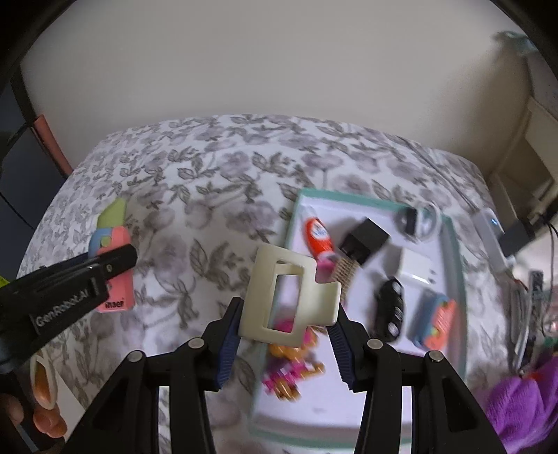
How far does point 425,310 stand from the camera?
199mm

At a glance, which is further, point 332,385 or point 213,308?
point 213,308

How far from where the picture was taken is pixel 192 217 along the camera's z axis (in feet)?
0.987

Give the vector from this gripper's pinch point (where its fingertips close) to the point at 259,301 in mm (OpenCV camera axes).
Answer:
(-12, -10, -28)

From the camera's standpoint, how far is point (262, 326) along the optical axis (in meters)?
0.096

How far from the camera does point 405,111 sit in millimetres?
353

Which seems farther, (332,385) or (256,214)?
(256,214)

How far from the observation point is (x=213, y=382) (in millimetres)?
63

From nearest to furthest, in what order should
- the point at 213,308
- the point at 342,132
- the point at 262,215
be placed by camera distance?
the point at 213,308
the point at 262,215
the point at 342,132

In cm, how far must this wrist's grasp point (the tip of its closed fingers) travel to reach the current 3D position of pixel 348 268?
10.4

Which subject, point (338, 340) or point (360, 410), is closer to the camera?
point (338, 340)

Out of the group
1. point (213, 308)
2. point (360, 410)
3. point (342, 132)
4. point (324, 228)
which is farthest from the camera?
point (342, 132)

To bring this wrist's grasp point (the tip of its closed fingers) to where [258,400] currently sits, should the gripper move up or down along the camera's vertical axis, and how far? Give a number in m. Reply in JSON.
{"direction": "down", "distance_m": 0.120}

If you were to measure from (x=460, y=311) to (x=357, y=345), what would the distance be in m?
0.221

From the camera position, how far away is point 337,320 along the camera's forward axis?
0.313ft

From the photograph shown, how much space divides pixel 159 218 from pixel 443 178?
1.719 feet

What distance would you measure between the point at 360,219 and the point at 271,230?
122mm

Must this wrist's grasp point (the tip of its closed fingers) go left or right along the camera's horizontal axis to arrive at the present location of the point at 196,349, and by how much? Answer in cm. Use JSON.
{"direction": "left", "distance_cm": 3.5}

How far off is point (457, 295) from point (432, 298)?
47 millimetres

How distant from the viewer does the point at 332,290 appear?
10.5 centimetres

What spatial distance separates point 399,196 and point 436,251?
0.107 meters

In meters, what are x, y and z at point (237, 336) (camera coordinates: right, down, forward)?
(-0.022, 0.044, 0.097)

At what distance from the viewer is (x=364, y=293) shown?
0.751 ft

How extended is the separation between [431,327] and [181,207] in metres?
0.381

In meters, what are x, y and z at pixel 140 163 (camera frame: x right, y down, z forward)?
(-0.336, -0.195, 0.398)

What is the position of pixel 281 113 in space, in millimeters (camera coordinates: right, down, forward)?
(-3, -314, 441)

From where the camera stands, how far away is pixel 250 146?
37.4 centimetres
